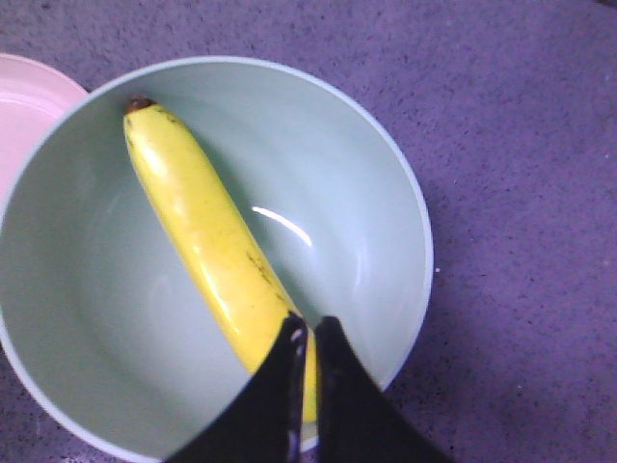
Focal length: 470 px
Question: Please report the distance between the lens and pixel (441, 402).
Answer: About 28.8cm

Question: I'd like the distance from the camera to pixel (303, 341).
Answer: About 10.3cm

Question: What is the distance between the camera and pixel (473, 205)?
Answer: About 34.4cm

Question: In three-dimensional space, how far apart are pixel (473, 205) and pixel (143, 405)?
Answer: About 25.1cm

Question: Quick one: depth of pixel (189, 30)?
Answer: About 37.6cm

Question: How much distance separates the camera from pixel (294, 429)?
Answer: About 7.5cm

